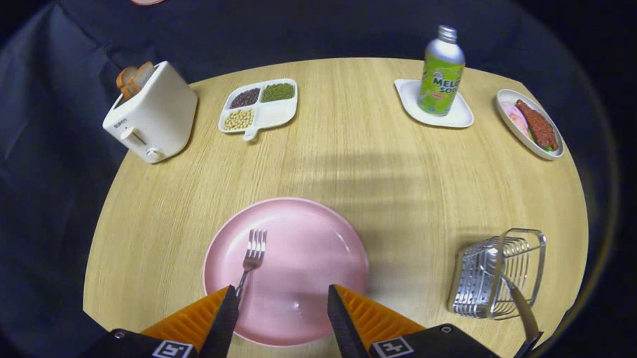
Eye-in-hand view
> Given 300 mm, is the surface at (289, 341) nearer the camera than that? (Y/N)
Y.
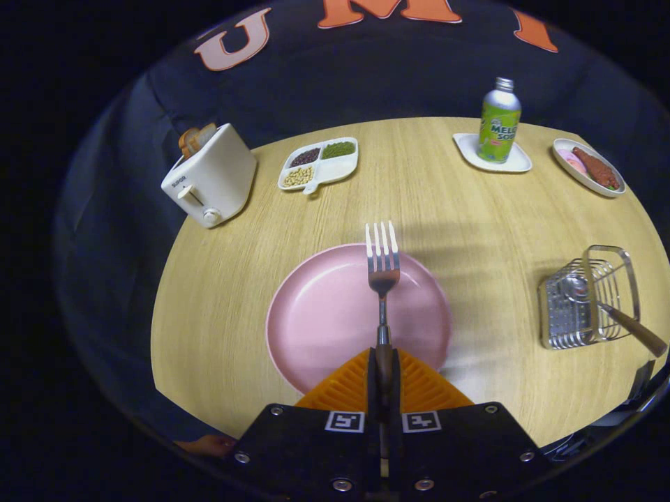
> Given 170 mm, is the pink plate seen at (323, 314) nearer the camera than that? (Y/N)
N.
